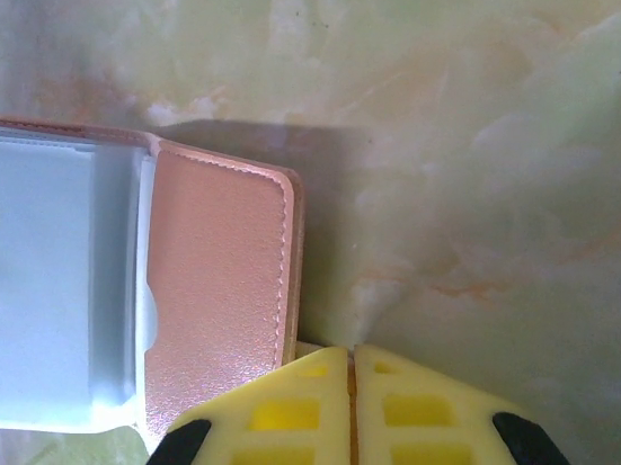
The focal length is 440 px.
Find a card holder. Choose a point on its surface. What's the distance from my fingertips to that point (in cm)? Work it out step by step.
Where the fingertips would meet: pixel (350, 367), depth ≈ 9.3 cm
Card holder: pixel (140, 253), depth ≈ 12.7 cm
Ahead = object depth − fingertip depth = 12.7 − 9.3 = 3.4 cm
Right of the fingertips ≈ -6.0 cm
Down from the fingertips ≈ -1.9 cm
Total distance = √(ahead² + right² + down²) = √(3.4² + (-6.0)² + (-1.9)²) = 7.2 cm
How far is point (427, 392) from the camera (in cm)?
7.1
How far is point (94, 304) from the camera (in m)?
0.123
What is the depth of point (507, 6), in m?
0.074
